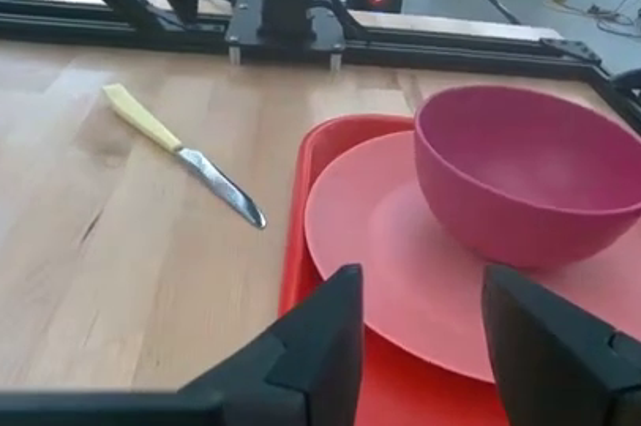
**I'm aiming for the cream handle: left or right from here?**
left

**How far forward of the tool tip is the cream handle, along the tool axis?**
0.324 m

